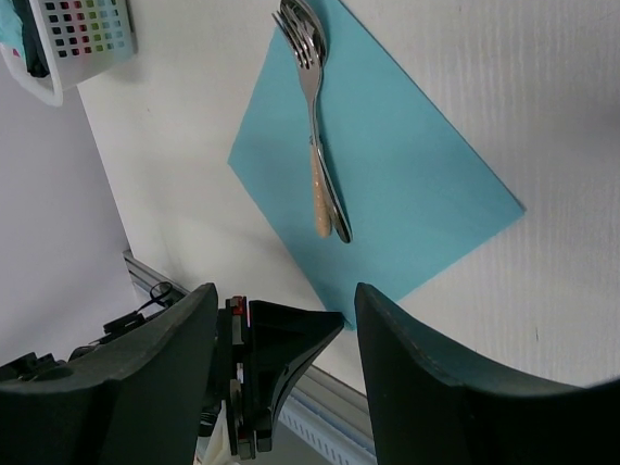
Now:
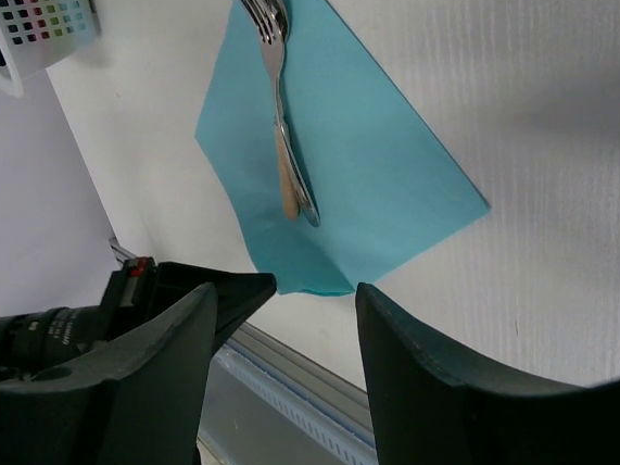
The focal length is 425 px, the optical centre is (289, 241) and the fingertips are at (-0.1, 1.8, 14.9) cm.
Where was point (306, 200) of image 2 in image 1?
[338, 216]
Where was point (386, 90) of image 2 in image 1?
[419, 107]
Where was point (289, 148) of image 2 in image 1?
[323, 166]
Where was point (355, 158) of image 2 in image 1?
[390, 173]
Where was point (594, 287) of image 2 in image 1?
[614, 293]
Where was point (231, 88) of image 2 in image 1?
[267, 109]
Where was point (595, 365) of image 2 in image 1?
[615, 370]
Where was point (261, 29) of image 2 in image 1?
[299, 55]
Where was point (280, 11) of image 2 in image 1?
[319, 37]
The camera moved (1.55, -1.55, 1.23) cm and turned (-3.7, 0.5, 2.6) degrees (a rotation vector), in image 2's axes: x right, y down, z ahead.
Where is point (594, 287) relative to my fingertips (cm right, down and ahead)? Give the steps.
In image 1: (614, 293)
Lens distortion: small
Corrected for the turn = (614, 293) rotated by (3.7, -0.5, -2.6) degrees = (608, 251)
Disparity in y = 251 - 287 = -36 px
Pixels from centre = 251 - 241 = 10 px
Depth = (focal length · move down - pixels from centre · move ahead) / disparity = (425 · (-1.55) - 10 · 1.23) / (-36) = (-658.75 - 12.3) / (-36) = -671.05 / (-36) = 18.6 cm
Right of the camera ≈ 13.5 cm
Down from the camera ≈ 2.0 cm
From the fingertips = (right, down, depth) - fingertips = (13.5, 2.0, 18.6) - (-0.1, 1.8, 14.9) = (13.6, 0.2, 3.7) cm
Is that point where the fingertips would close? no
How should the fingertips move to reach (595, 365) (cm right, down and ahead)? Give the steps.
In image 1: (615, 370)
Lens distortion: small
Corrected for the turn = (615, 370) rotated by (3.7, -0.5, -2.6) degrees = (609, 325)
Disparity in y = 325 - 365 = -40 px
Pixels from centre = 325 - 241 = 84 px
Depth = (focal length · move down - pixels from centre · move ahead) / disparity = (425 · (-1.55) - 84 · 1.23) / (-40) = (-658.75 - 103.32) / (-40) = -762.07 / (-40) = 19.1 cm
Right of the camera ≈ 14.0 cm
Down from the camera ≈ 5.6 cm
From the fingertips = (right, down, depth) - fingertips = (14.0, 5.6, 19.1) - (-0.1, 1.8, 14.9) = (14.1, 3.8, 4.2) cm
Is that point where the fingertips would close? no
